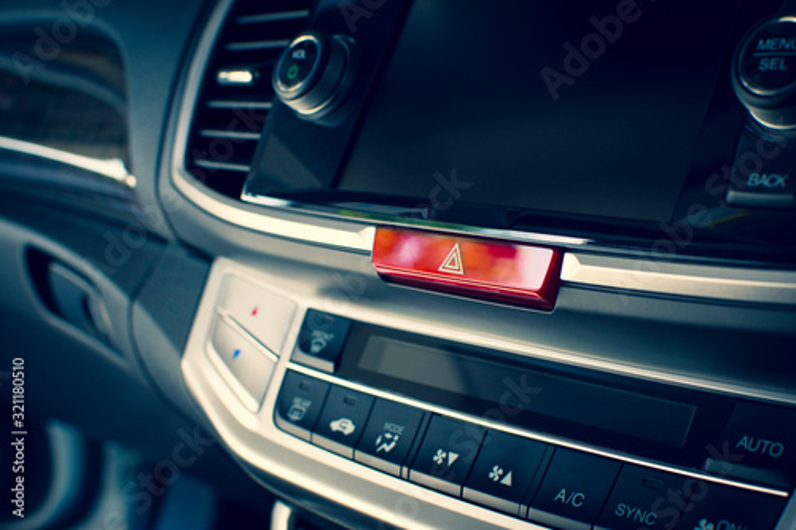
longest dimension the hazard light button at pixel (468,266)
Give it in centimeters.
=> 5.8
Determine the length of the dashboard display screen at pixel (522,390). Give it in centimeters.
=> 10.4
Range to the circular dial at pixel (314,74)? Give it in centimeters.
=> 34.6
